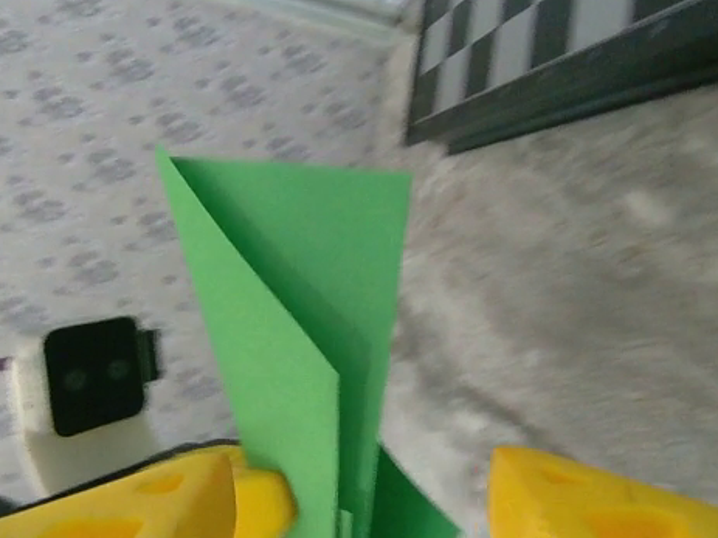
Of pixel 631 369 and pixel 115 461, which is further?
pixel 631 369

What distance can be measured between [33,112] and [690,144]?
63.8cm

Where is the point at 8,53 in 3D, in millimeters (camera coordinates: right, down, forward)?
(-378, -233, 639)

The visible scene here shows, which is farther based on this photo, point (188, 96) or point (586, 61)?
point (188, 96)

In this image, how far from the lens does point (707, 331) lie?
9.94 inches

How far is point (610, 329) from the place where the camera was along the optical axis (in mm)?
306

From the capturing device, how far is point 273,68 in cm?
72.1

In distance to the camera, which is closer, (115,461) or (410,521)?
(410,521)

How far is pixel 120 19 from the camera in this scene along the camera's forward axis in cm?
67.1

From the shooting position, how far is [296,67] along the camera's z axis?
72.9cm

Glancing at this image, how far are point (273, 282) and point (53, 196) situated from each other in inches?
22.30

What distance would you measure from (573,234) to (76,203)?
536 millimetres

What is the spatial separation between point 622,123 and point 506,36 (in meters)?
0.094

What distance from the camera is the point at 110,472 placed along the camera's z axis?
23.2 cm

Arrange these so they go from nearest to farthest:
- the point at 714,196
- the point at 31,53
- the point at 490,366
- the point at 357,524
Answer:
the point at 357,524, the point at 714,196, the point at 490,366, the point at 31,53

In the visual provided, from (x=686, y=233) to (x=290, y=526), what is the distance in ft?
0.684

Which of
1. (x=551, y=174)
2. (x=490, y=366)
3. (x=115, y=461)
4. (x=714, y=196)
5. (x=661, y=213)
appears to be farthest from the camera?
(x=490, y=366)

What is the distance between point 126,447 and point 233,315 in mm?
91

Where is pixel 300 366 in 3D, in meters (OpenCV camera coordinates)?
(-0.017, 0.028, 0.176)

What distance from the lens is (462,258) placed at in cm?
46.7

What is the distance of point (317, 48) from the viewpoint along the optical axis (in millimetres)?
736

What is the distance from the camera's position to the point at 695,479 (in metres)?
0.249

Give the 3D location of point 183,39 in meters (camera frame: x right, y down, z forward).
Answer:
(-0.203, -0.266, 0.690)
